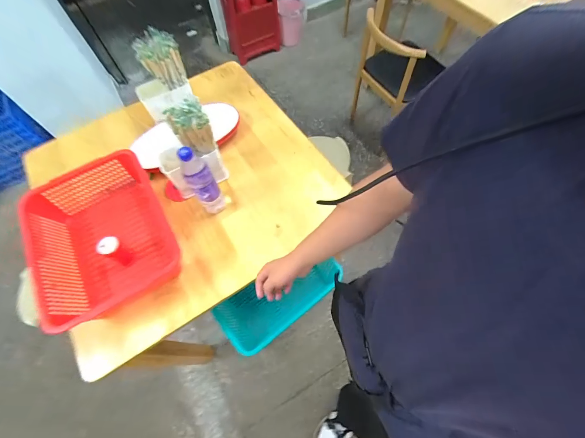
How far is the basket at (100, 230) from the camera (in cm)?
72.1
